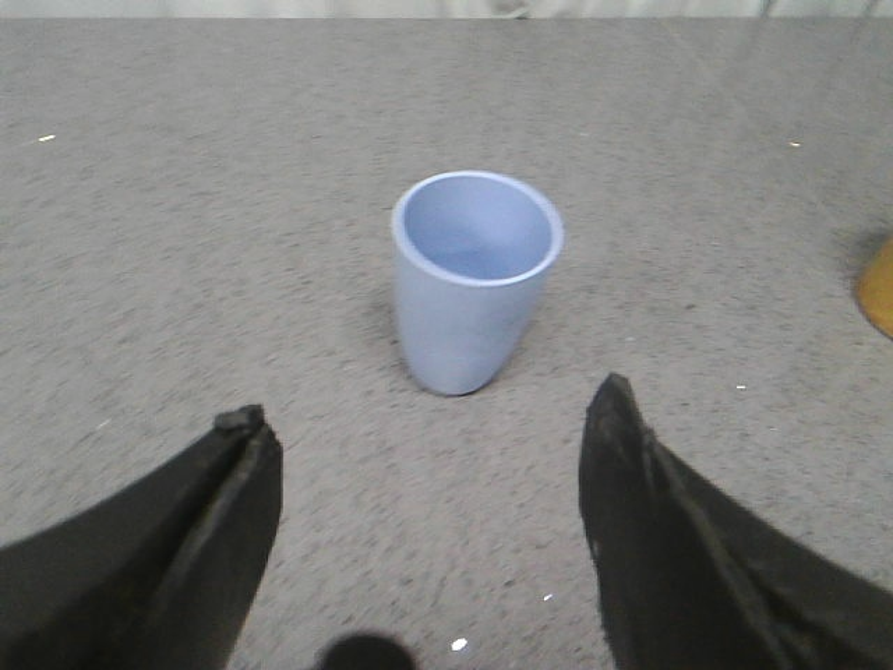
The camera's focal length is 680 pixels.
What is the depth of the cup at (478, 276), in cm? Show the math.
Physical size ≈ 11.4 cm
Opposite edges: (475, 170), (483, 384)
Size in the image = √((483 - 475)² + (384 - 170)²) = 214 px
Depth = focal length × physical size / size in the image = 680 × 11.4 / 214 = 36.2 cm
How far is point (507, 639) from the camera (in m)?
0.301
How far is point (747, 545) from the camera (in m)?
0.077
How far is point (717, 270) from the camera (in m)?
0.472
